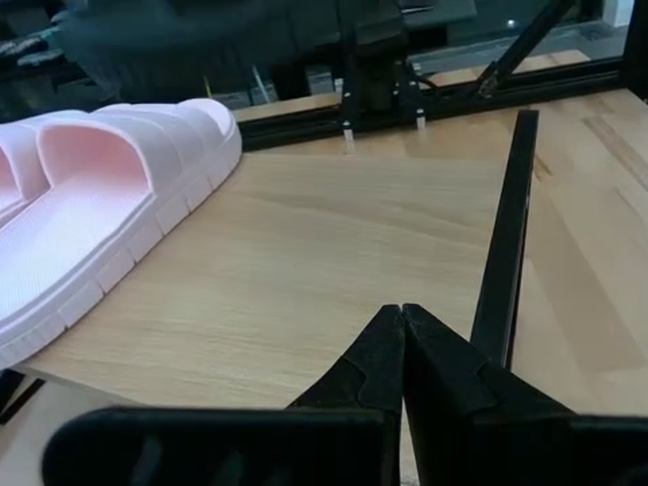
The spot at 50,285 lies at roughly 8.7 in from the camera.
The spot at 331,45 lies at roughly 35.0 in from the camera.
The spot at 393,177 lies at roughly 11.3 in from the camera.
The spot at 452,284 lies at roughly 7.9 in from the camera.
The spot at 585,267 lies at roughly 14.5 in from the camera.
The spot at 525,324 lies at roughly 13.4 in from the camera.
